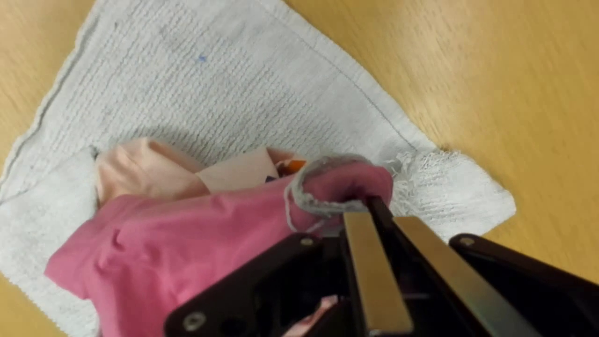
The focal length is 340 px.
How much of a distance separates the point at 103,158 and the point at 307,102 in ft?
0.53

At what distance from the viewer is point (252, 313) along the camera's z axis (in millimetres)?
85

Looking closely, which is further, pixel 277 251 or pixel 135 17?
pixel 135 17

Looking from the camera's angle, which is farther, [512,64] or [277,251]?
[512,64]

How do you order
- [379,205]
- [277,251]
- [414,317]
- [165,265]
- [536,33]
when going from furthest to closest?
[536,33], [165,265], [379,205], [277,251], [414,317]

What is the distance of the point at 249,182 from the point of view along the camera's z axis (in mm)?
238

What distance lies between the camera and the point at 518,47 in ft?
0.85

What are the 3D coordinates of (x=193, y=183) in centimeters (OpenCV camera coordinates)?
(-7.6, 0.9, 24.5)

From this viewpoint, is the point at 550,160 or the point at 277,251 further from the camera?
the point at 550,160

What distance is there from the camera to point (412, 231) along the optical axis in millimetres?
125

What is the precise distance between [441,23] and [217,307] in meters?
0.26

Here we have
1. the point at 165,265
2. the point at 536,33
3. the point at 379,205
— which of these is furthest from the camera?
the point at 536,33

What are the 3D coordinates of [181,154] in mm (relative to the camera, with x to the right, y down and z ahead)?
(-94, -13, 272)

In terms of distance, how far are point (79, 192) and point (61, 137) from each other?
4.8 cm

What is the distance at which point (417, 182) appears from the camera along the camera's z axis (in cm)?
27.5

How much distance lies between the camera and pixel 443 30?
258mm

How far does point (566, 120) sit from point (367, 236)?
24.2 cm

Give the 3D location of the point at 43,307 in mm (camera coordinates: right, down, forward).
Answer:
(-210, 112, 281)

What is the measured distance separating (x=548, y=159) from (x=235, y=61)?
0.26 metres

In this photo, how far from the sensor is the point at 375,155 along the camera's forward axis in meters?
0.28

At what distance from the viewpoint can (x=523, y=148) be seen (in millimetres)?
270

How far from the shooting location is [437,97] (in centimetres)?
26.6

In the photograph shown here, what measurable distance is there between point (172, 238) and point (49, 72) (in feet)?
0.65
